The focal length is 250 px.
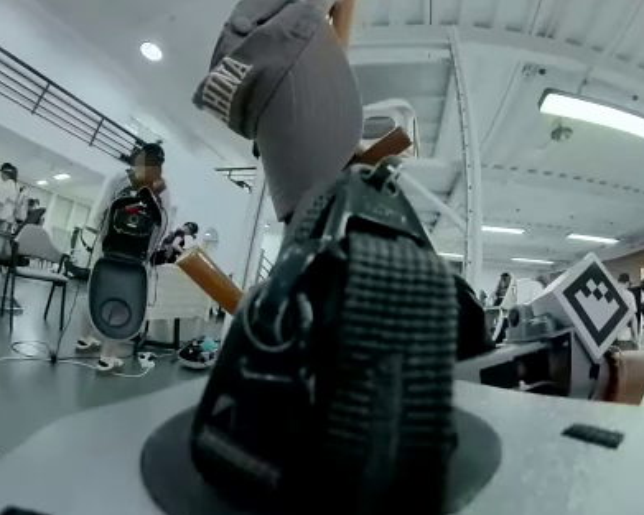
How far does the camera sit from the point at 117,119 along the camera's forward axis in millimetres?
4135

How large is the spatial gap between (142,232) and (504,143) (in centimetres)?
349.0

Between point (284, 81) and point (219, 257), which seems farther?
point (219, 257)

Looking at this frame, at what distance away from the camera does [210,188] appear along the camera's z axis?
467.8 cm

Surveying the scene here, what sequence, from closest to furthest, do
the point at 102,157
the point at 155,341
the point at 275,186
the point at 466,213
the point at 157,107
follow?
the point at 275,186 → the point at 466,213 → the point at 155,341 → the point at 102,157 → the point at 157,107

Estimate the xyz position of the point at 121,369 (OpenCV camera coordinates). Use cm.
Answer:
(-133.9, 77.6, 132.3)

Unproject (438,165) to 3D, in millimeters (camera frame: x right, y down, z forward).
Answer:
(312, -242, 601)

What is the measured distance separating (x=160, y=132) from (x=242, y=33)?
7.184 metres

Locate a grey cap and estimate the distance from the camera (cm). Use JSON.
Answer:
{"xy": [290, 92], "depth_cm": 14.8}

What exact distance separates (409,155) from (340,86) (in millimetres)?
551

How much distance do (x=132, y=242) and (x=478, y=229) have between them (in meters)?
1.549

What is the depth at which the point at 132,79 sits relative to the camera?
4.018m

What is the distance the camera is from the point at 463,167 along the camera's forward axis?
0.555 metres

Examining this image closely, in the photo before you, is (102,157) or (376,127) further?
(102,157)

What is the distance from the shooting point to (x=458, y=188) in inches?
26.62

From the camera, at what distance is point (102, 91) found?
3.545m

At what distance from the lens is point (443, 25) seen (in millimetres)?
1205

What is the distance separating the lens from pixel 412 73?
2.400 ft
